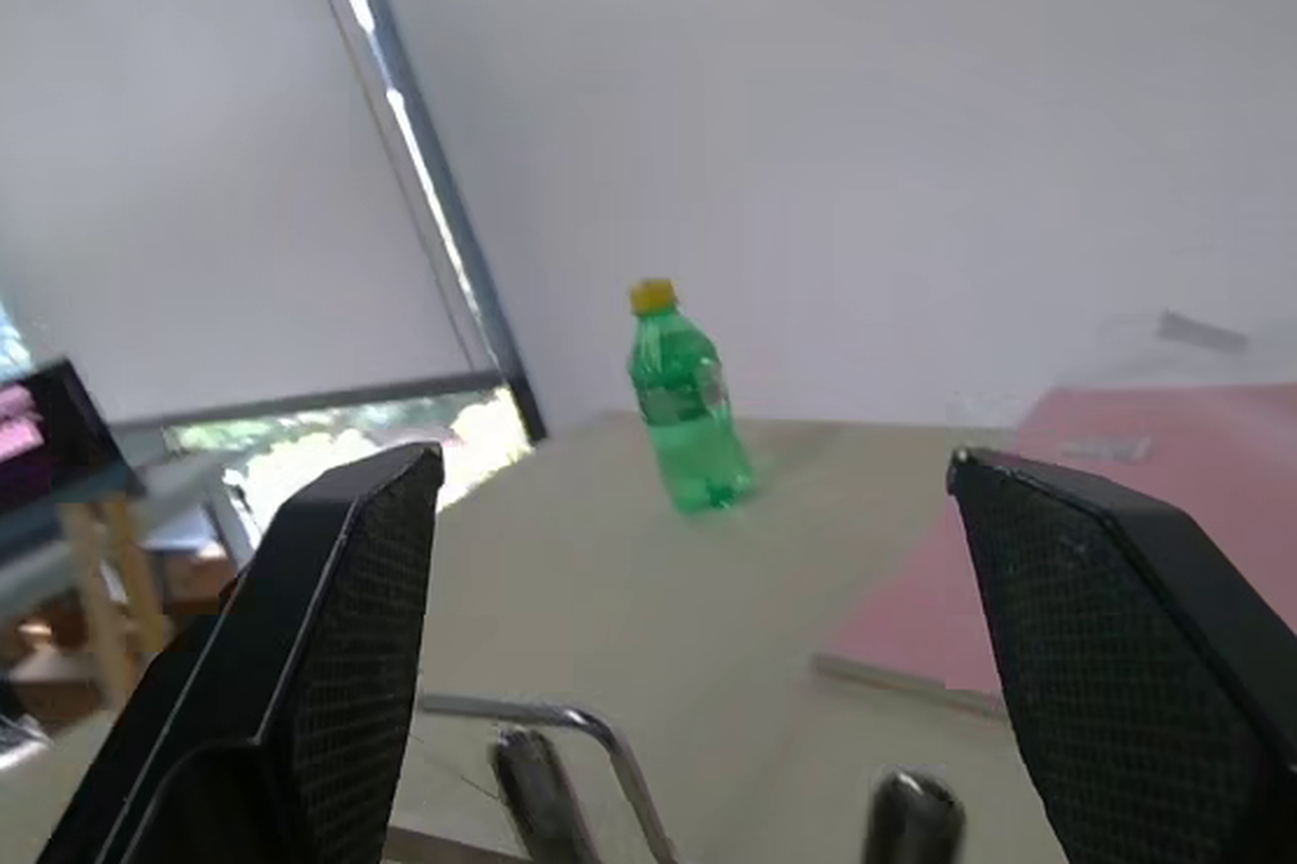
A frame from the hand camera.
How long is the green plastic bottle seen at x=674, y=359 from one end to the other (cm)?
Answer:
16.5
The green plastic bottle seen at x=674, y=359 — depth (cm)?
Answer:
63.3
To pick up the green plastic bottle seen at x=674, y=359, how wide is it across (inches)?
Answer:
2.4
